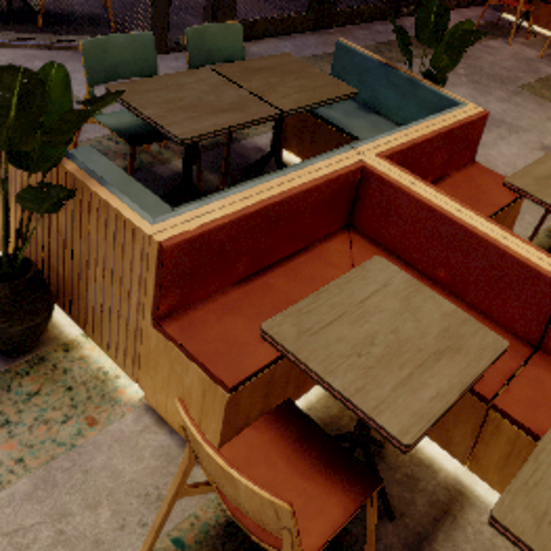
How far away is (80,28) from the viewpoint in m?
6.07

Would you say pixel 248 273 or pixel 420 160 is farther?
pixel 420 160

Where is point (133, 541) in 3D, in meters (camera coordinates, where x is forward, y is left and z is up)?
(2.67, 0.43, -0.85)

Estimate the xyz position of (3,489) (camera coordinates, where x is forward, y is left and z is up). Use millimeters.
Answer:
(2784, 884, -684)

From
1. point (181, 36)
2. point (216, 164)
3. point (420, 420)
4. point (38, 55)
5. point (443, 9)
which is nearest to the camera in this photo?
point (420, 420)

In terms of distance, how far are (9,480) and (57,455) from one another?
0.16 meters

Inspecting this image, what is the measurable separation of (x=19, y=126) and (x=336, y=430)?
1.73 metres

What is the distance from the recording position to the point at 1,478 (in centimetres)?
281

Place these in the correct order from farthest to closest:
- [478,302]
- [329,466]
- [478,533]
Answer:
1. [478,302]
2. [478,533]
3. [329,466]

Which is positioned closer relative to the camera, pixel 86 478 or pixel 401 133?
pixel 86 478

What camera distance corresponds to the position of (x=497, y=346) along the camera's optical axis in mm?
2411

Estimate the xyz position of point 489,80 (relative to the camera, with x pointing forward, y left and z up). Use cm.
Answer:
(666, -226, 206)

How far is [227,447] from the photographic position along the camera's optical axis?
2396 millimetres

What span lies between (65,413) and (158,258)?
0.79 metres

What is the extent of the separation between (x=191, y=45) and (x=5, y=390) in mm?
2224

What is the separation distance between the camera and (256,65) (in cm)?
408

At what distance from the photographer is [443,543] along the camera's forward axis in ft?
8.92

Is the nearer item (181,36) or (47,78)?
(47,78)

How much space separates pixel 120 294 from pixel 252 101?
1323mm

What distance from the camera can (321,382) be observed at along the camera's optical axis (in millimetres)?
2245

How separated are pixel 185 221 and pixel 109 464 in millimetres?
928

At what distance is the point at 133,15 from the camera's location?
6.50 metres

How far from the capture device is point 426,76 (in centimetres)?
433
